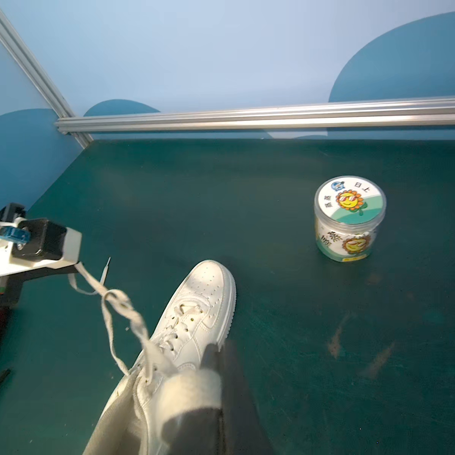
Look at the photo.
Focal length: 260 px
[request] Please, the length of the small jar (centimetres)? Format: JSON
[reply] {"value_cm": 11.3}
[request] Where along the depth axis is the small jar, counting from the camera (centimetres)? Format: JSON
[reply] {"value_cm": 33.2}
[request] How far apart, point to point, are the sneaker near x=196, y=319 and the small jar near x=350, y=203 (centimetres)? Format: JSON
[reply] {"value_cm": 24.0}
